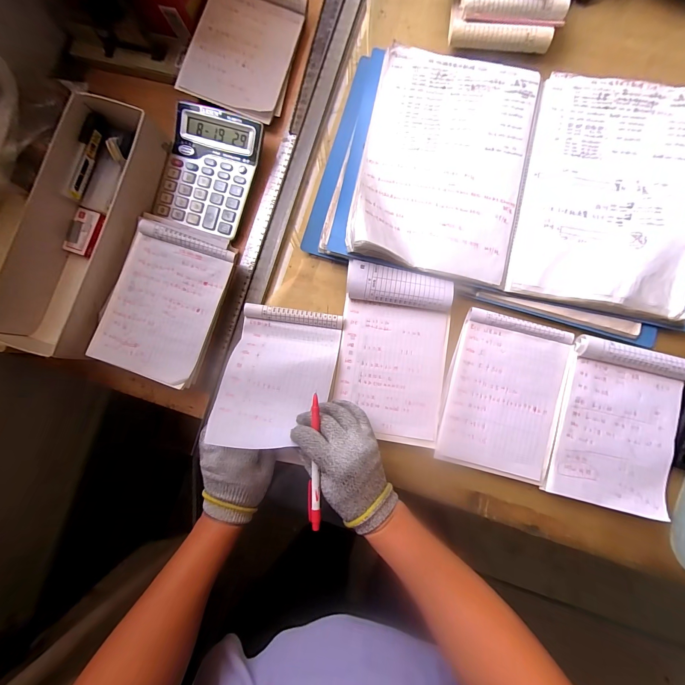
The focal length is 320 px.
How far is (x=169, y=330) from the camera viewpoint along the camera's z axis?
0.431m

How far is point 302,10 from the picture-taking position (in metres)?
0.494

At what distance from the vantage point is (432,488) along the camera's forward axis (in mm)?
427

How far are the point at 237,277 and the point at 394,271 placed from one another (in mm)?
228

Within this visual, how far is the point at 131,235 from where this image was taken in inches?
17.82

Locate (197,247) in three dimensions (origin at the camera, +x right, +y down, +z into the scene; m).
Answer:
(-0.199, -0.130, 0.442)

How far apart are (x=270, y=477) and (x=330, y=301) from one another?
0.247 metres

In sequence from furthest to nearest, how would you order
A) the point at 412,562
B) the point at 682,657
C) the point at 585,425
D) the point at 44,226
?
the point at 682,657 > the point at 44,226 > the point at 585,425 > the point at 412,562

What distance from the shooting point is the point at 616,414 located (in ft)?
1.331

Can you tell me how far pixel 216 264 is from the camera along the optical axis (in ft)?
1.447

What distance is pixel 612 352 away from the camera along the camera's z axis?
39.7cm

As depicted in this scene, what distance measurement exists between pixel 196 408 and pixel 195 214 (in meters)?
0.284

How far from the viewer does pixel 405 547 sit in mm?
332

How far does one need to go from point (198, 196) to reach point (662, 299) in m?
0.636

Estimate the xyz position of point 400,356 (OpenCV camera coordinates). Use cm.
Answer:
(7.8, 1.9, 43.3)

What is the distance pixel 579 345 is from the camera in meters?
0.409

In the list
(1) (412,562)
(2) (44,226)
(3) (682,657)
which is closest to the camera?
(1) (412,562)

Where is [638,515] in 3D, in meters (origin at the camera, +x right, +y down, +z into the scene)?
(0.360, 0.210, 0.393)

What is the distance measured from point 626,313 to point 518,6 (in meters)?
0.432

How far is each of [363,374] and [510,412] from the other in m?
0.197

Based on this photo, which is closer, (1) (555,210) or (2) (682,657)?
(1) (555,210)

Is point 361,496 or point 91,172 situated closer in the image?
point 361,496

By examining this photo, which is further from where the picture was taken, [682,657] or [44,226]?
[682,657]
